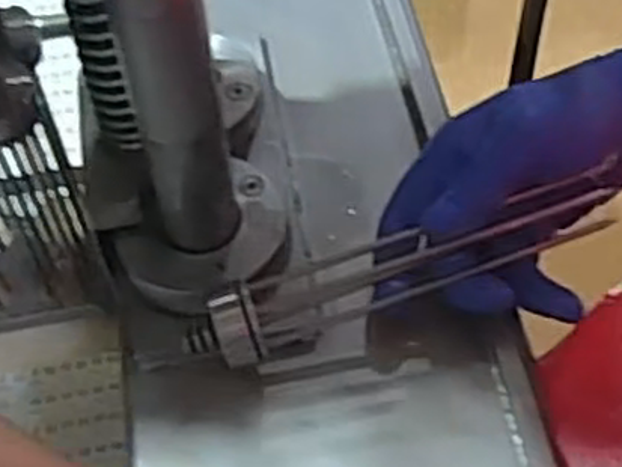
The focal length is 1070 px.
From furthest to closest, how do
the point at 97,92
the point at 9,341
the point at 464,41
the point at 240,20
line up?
the point at 464,41
the point at 240,20
the point at 9,341
the point at 97,92

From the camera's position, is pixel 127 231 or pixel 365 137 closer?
pixel 127 231

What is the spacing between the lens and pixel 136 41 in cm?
39.9

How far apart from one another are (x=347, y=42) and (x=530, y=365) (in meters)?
0.222

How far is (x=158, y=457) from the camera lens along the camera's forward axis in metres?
0.468

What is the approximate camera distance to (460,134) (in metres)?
0.492

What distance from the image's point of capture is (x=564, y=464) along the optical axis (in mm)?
428

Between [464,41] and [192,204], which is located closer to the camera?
[192,204]

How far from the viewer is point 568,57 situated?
2.319m

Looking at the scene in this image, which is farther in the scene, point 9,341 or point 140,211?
point 9,341

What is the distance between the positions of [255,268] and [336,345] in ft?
0.168

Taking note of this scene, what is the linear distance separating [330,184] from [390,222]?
0.230 ft

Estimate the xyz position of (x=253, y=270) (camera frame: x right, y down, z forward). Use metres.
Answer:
(-0.026, 0.016, 0.483)

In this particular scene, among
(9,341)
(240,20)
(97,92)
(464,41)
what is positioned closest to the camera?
(97,92)

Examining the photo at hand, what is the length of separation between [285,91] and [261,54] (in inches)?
0.96

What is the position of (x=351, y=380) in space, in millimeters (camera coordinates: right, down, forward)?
(18, 65, 482)

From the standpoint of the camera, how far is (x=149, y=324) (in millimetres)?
501

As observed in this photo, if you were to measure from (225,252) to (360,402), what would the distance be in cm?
9.1

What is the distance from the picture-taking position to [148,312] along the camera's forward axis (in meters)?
0.503

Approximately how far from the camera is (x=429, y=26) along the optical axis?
2.083 m

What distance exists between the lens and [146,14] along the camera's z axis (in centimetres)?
39.3

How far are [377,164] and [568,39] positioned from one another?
1.923m

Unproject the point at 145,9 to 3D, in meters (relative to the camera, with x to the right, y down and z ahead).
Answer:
(-0.061, -0.082, 0.392)
